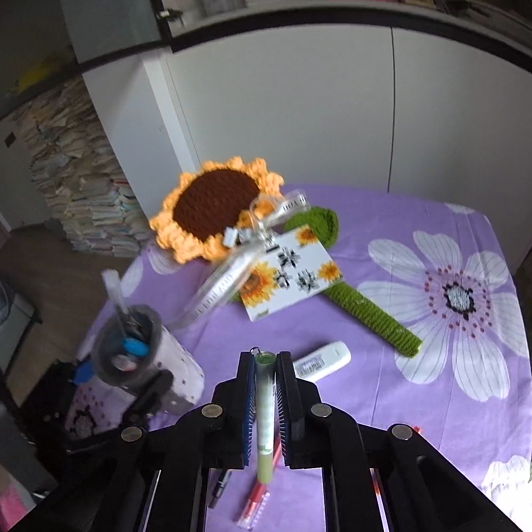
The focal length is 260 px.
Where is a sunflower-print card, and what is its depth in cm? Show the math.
Pixel: (292, 273)
Endpoints: (240, 291), (326, 252)
Apparent size = √((326 - 240)² + (291 - 252)²) = 94 px
True size ≈ 10.5 cm
Distance = focal length × true size / apparent size = 260 × 10.5 / 94 = 29.0 cm
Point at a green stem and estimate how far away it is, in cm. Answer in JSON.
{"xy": [375, 319], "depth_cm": 24.5}
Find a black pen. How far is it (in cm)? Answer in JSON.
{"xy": [220, 485], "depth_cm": 18.7}
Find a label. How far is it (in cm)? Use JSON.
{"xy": [310, 366], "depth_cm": 23.1}
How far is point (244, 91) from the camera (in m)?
0.480
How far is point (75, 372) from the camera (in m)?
0.180
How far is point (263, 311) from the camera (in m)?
0.270
